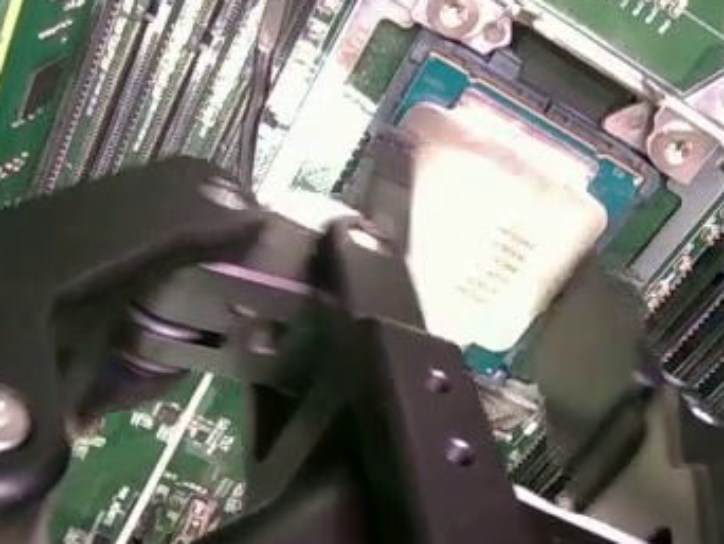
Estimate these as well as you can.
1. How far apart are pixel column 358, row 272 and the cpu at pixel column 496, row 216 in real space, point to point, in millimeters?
Roughly 56mm
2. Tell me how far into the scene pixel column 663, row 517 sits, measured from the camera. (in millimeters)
Roughly 94mm
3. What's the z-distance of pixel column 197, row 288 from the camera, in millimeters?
Roughly 102mm
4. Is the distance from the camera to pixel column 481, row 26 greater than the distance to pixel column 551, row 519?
Yes
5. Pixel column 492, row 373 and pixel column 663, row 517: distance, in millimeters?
Roughly 83mm
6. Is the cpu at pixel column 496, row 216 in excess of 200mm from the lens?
No
